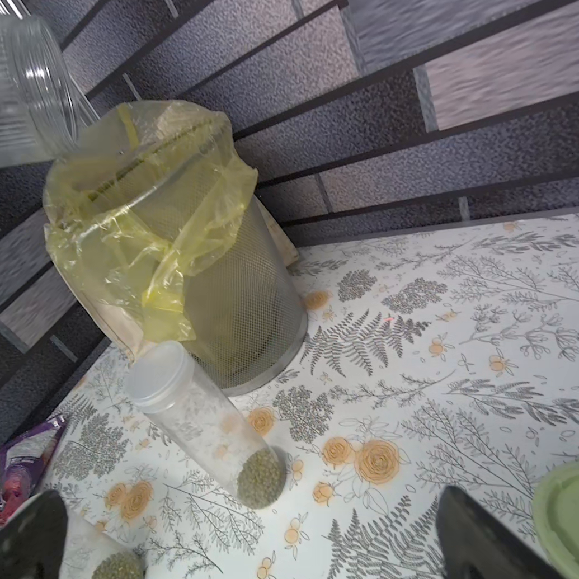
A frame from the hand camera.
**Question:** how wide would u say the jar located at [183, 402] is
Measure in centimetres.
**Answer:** 5.2 centimetres

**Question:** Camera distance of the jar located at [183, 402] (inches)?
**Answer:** 11.1 inches

